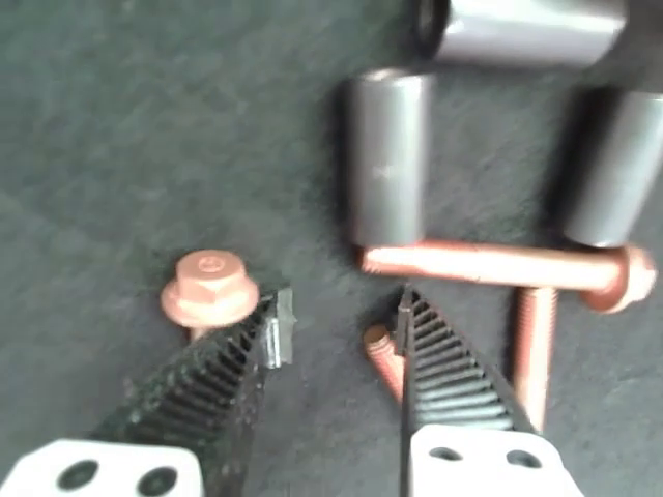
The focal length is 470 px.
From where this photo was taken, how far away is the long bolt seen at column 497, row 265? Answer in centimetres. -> 12.5 cm
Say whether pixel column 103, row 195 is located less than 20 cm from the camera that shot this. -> Yes
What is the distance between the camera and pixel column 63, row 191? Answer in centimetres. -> 11.8 cm
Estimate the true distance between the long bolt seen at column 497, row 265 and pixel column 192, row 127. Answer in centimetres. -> 8.5 cm
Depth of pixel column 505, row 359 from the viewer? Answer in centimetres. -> 15.1 cm
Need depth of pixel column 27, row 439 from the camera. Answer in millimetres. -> 152 mm
